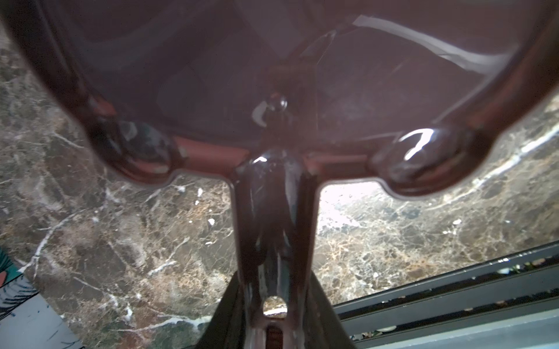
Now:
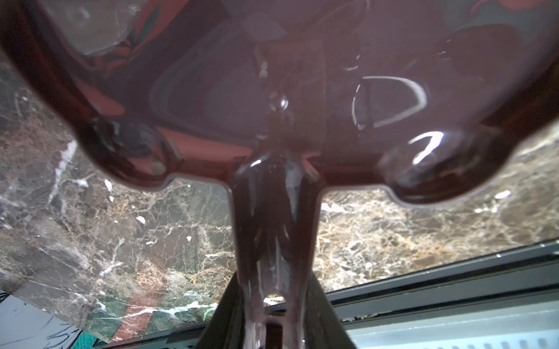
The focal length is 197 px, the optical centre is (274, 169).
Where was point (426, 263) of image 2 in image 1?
[416, 276]
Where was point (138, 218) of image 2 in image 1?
[209, 220]
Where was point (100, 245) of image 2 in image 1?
[165, 243]
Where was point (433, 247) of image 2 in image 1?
[420, 260]
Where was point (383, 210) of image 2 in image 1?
[385, 227]
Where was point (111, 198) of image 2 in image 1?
[196, 202]
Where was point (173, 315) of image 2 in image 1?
[196, 327]
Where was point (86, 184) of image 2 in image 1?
[183, 190]
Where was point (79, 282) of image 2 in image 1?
[122, 281]
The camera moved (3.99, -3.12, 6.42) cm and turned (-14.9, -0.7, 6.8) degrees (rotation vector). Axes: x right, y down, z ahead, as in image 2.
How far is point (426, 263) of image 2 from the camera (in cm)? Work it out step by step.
In image 1: (416, 276)
Lens distortion: small, but non-square pixels can throw off triangulation
Estimated depth ~ 12.8 cm
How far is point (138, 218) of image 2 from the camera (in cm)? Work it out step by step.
In image 1: (209, 220)
Lens distortion: small
Without the rotation = (209, 220) rotated by (14.9, 0.7, -6.8) degrees = (217, 175)
Disparity in x = 217 - 138 = 79 px
Pixels from centre = 217 - 274 = -57 px
Depth = (focal length * move right - pixels from centre * move ahead) / disparity = (197 * 3.99 - (-57) * 6.42) / 79 = (786.03 - (-365.94)) / 79 = 1151.97 / 79 = 14.6 cm
